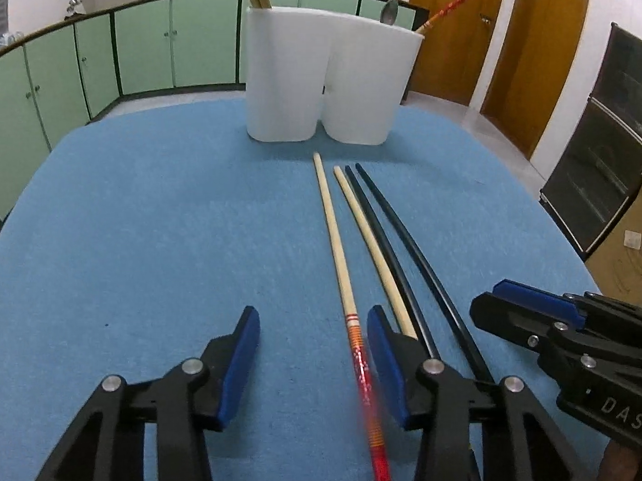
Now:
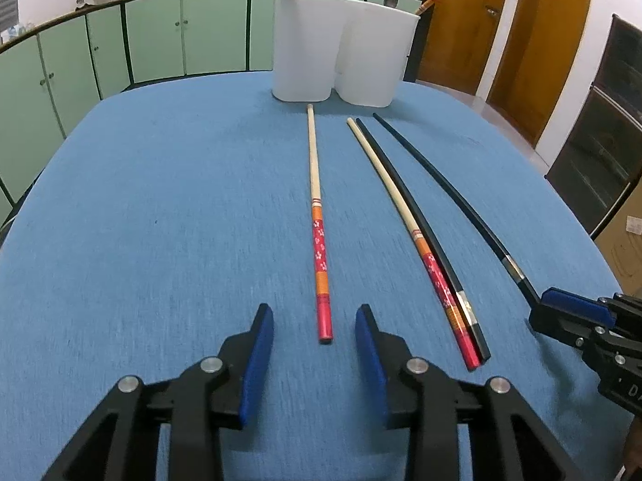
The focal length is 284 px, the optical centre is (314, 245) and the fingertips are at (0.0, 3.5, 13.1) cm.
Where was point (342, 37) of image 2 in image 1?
[329, 61]
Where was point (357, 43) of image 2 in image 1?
[347, 67]
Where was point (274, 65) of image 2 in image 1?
[248, 94]
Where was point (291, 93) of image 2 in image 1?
[268, 131]
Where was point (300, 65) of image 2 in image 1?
[279, 97]
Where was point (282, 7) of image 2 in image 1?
[255, 26]
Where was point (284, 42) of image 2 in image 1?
[260, 70]
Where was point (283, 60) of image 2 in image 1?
[258, 89]
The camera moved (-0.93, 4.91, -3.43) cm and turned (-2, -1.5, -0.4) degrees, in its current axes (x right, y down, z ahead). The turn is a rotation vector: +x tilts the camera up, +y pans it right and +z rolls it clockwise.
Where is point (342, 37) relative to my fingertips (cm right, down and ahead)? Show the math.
Same point in image 1: (329, 61)
Lens distortion: too large to triangulate
Depth ≈ 23.1 cm
Right of the camera ≈ 2.8 cm
Down from the camera ≈ -21.1 cm
Offset = (right, down, depth) − fingertips = (2.8, -21.1, 23.1) − (0.0, 3.5, 13.1) = (2.8, -24.6, 10.0) cm
Between the fingers? no
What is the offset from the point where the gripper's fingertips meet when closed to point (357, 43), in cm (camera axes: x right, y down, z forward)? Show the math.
Same point in image 1: (347, 67)
Lens distortion: too large to triangulate
Depth ≈ 23.4 cm
Right of the camera ≈ 4.4 cm
Down from the camera ≈ -20.7 cm
Offset = (right, down, depth) − fingertips = (4.4, -20.7, 23.4) − (0.0, 3.5, 13.1) = (4.4, -24.2, 10.3) cm
Between the fingers? no
